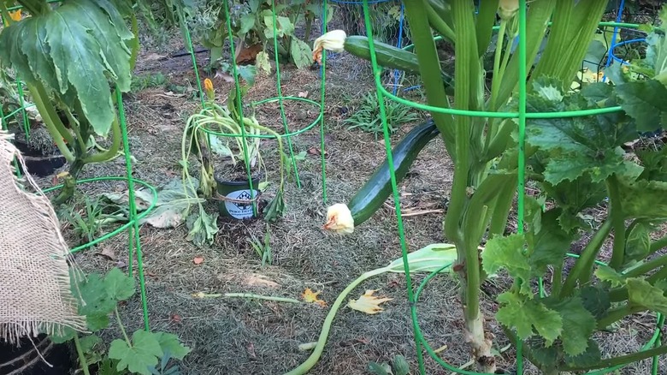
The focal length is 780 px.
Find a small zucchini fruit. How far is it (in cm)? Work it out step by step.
Pixel: (383, 174)
Edge pixels: (353, 219), (433, 121)
Apparent size = √((433 − 353)² + (219 − 121)²) = 127 px
Actual size ≈ 21.2 cm
Depth = focal length × actual size / apparent size = 780 × 21.2 / 127 = 130.2 cm
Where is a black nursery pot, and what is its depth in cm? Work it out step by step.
Pixel: (39, 161)
Edge pixels: (15, 144), (60, 166)
Apparent size = √((60 − 15)² + (166 − 144)²) = 50 px
Actual size ≈ 13.9 cm
Depth = focal length × actual size / apparent size = 780 × 13.9 / 50 = 216.8 cm
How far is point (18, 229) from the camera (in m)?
1.096
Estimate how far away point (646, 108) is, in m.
0.976
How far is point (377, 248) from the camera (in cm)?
185.4
